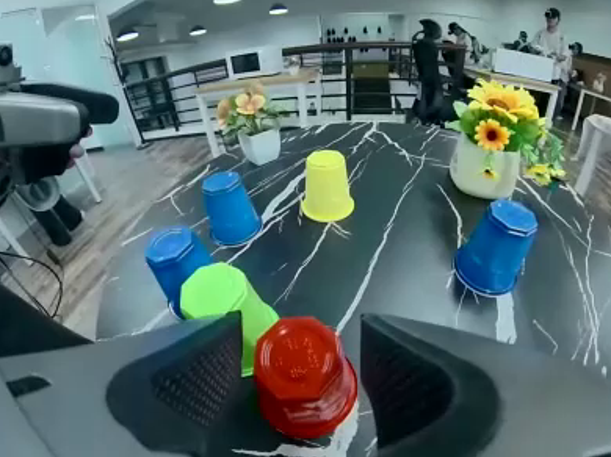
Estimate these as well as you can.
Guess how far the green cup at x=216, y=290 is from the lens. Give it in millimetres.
The camera is 150 millimetres from the green cup at x=216, y=290.

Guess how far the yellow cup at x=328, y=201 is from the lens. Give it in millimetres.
The camera is 306 millimetres from the yellow cup at x=328, y=201.

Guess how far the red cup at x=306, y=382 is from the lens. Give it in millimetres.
The camera is 99 millimetres from the red cup at x=306, y=382.

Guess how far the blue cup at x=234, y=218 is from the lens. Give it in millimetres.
The camera is 285 millimetres from the blue cup at x=234, y=218.

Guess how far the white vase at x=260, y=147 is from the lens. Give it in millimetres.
The camera is 461 millimetres from the white vase at x=260, y=147.

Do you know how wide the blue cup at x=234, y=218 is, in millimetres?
The blue cup at x=234, y=218: about 53 millimetres.

